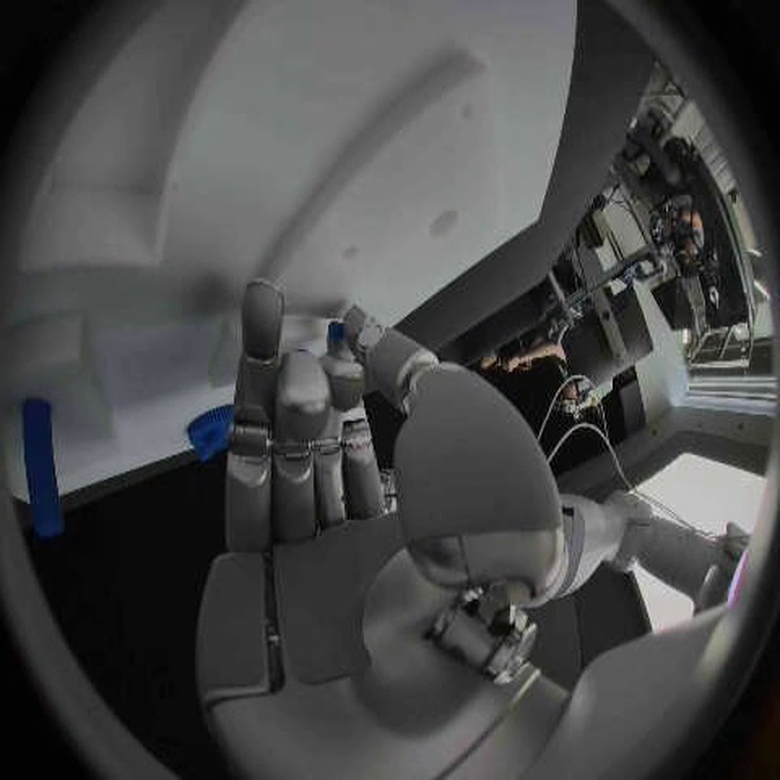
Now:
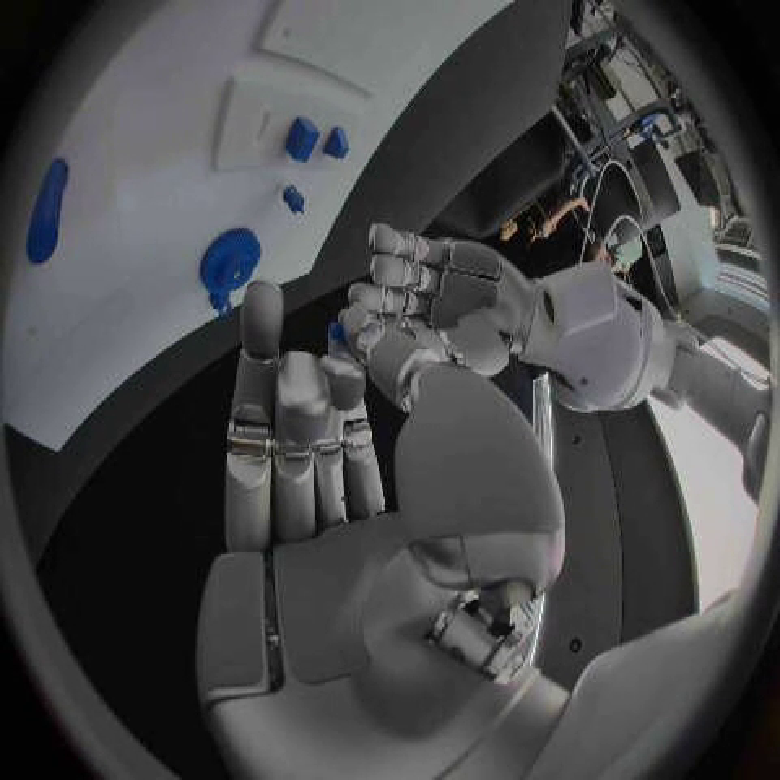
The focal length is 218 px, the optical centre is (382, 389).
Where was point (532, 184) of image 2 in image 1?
[515, 326]
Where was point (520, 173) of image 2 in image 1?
[505, 314]
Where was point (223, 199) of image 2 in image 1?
[215, 391]
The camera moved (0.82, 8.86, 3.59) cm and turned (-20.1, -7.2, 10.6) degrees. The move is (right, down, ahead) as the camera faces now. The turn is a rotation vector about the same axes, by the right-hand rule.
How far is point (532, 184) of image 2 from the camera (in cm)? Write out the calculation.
Match in image 1: (515, 326)
Lens distortion: too large to triangulate
Estimated depth ≈ 89.2 cm
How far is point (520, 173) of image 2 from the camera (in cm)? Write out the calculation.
Match in image 1: (505, 314)
Lens distortion: too large to triangulate
Estimated depth ≈ 90.0 cm
